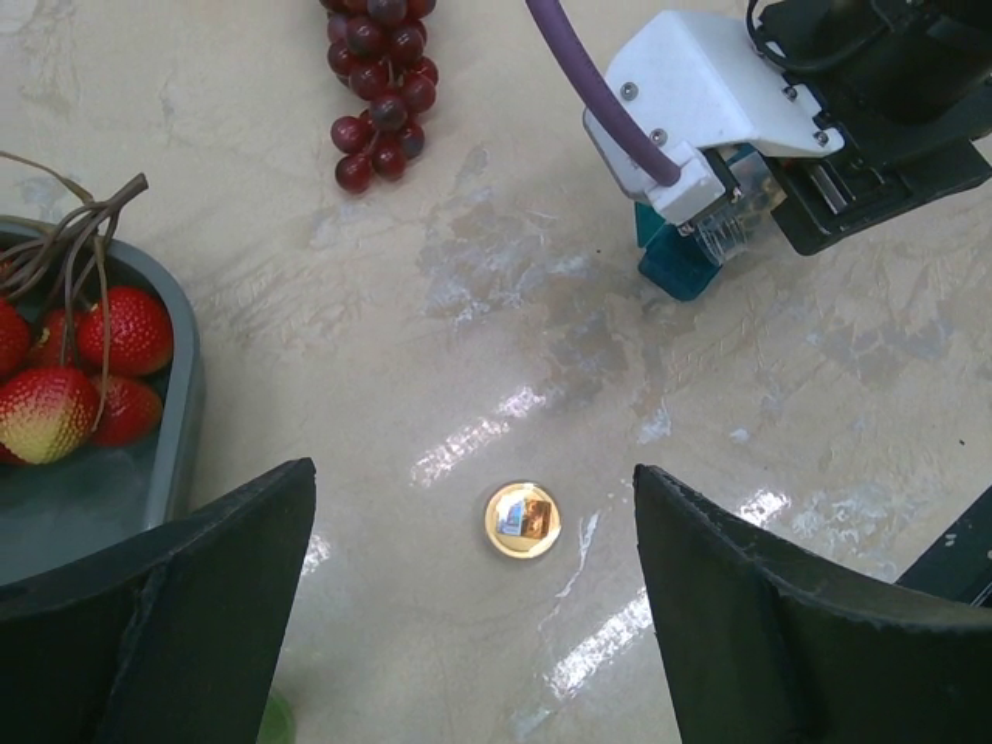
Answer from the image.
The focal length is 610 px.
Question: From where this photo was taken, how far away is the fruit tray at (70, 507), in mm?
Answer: 292 mm.

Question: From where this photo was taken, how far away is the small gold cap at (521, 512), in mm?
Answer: 296 mm.

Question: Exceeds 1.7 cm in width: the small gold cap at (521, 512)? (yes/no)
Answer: Yes.

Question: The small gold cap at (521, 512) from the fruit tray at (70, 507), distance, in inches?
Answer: 8.7 in.

